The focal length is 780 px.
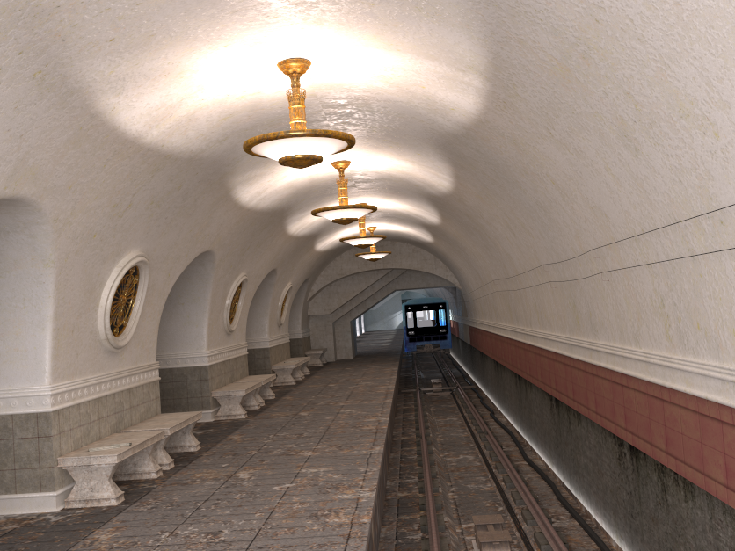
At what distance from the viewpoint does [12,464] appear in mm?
7675

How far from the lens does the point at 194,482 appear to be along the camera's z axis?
8.55 m

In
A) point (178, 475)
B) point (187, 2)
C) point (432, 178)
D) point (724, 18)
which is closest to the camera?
point (724, 18)

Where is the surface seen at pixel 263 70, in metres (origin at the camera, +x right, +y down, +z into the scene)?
(-0.95, -1.87, 7.10)

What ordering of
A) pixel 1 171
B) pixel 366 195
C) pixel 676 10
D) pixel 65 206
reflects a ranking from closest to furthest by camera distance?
1. pixel 676 10
2. pixel 1 171
3. pixel 65 206
4. pixel 366 195

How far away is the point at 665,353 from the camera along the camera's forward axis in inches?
243

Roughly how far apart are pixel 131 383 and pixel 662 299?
6.66 meters

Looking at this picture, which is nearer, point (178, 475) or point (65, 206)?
point (65, 206)

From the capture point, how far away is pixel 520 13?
479 cm

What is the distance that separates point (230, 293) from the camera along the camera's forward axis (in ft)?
48.5

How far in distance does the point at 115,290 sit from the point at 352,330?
21065 millimetres

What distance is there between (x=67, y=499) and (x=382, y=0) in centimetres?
564

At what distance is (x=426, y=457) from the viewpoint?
43.1 ft

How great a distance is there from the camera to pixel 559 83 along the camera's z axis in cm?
538

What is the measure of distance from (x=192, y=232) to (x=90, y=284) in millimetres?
2653

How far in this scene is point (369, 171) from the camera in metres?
12.7

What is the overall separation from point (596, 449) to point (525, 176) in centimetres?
348

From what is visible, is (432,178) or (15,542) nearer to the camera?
(15,542)

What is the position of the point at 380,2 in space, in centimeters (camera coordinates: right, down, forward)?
(9, -193, 549)

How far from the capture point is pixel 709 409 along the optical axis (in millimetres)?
5349

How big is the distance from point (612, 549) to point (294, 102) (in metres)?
5.78

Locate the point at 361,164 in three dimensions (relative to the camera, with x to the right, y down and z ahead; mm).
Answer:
(-88, -1721, 12105)

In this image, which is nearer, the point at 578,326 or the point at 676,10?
the point at 676,10
